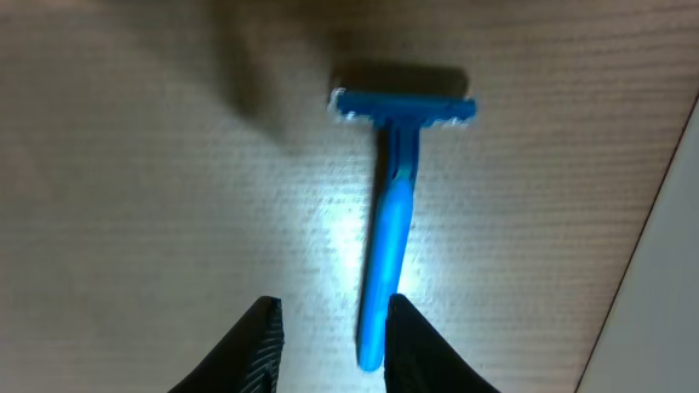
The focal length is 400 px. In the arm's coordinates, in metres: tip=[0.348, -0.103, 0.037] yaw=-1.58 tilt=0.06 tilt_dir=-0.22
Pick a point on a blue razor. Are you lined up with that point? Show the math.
Blue razor: at (412, 107)
Going straight down, the gripper lands at: (319, 216)
Error right in the picture ≈ 0.027 m
Error up in the picture ≈ 0.042 m
Picture right, in the arm's axes = (cos(yaw), sin(yaw)) = (cos(-1.58), sin(-1.58)) = (-0.009, -1.000)
Picture up, in the arm's axes = (-sin(yaw), cos(yaw)) = (1.000, -0.009)
Move = error right × picture right + error up × picture up = 0.027 × (-0.009, -1.000) + 0.042 × (1.000, -0.009) = (0.042, -0.027) m
Target = tip + move = (0.348, -0.103) + (0.042, -0.027) = (0.390, -0.130) m
Distance to move = √(0.042² + (-0.027)²) = 0.050 m
Lined up (within 0.02 m)? 0.050 ≥ 0.02, so no
